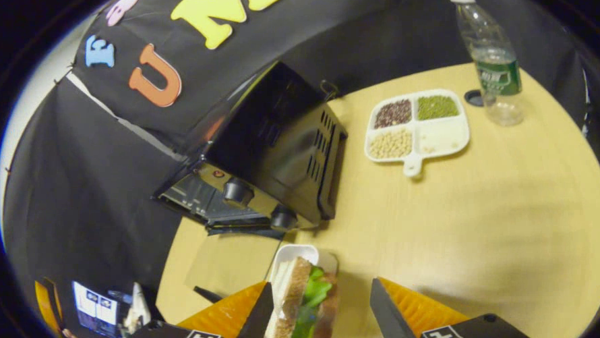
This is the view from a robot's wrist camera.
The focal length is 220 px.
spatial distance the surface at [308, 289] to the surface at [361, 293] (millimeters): 103
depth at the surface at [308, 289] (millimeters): 132
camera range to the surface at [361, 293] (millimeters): 193
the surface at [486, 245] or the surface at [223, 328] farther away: surface at [486, 245]
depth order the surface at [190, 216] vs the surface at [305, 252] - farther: surface at [190, 216]
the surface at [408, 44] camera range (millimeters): 389
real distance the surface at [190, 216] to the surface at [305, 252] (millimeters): 337
